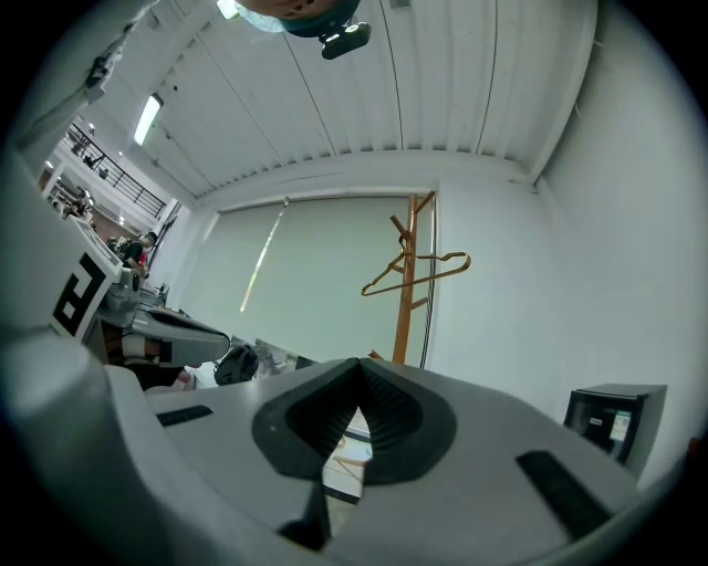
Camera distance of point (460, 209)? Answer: The depth is 113.6 cm.
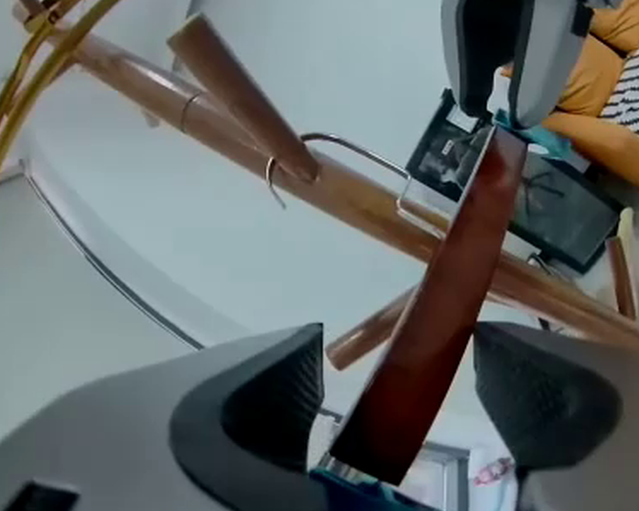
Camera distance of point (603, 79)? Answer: The depth is 47.7 cm.
